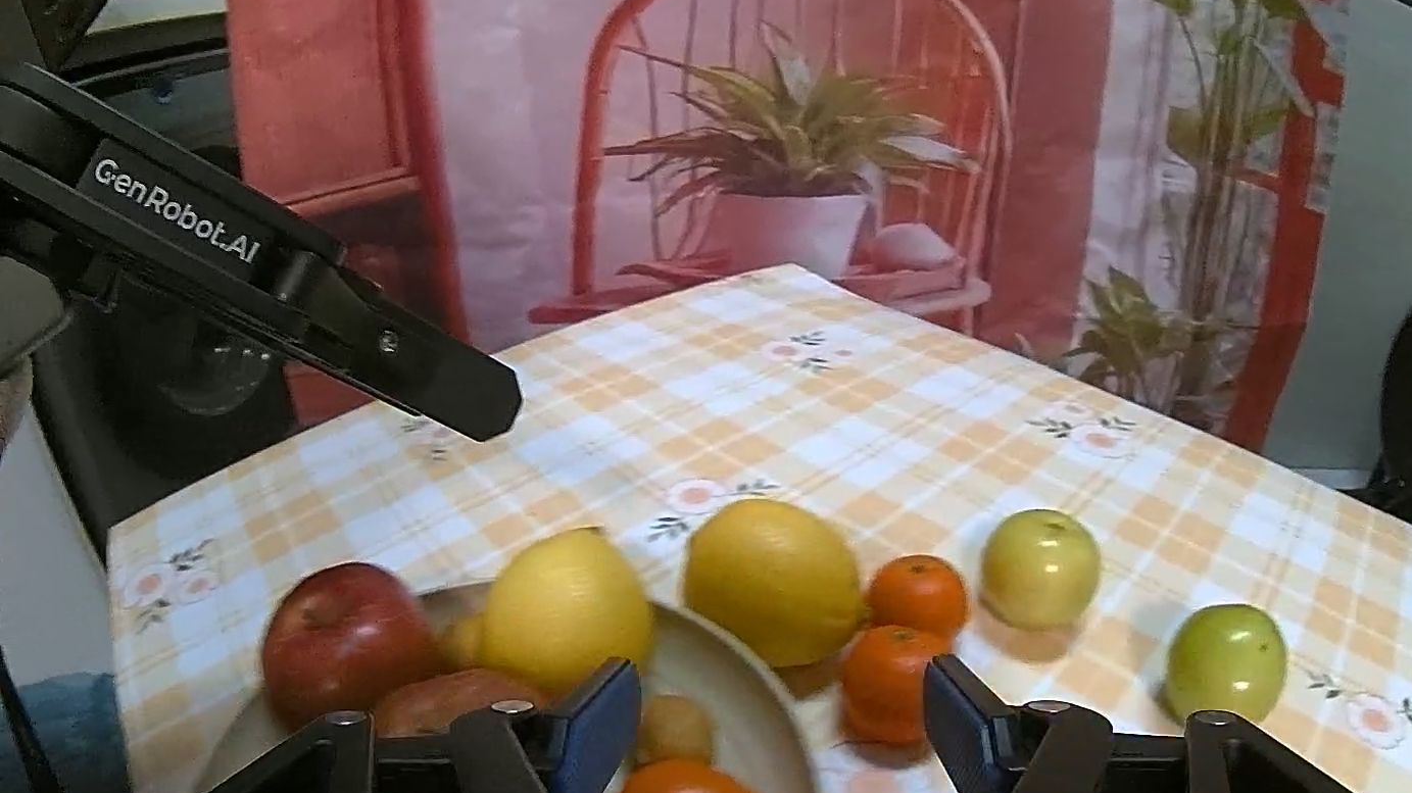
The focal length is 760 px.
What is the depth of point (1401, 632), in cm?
26.5
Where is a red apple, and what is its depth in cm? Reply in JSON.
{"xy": [348, 642], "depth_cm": 18.9}
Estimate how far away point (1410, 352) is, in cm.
101.7
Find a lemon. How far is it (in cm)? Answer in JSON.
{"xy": [568, 616], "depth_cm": 21.2}
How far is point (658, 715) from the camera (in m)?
0.212
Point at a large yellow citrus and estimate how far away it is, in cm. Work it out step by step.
Pixel: (772, 581)
Endpoints: (705, 522), (851, 640)
Size in the image = √((851 - 705)² + (640 - 522)²) = 188 px
Real size ≈ 6.3 cm
Depth = focal length · real size / size in the image = 760 · 6.3 / 188 = 25.5 cm
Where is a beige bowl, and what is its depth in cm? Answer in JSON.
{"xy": [762, 698], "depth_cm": 22.4}
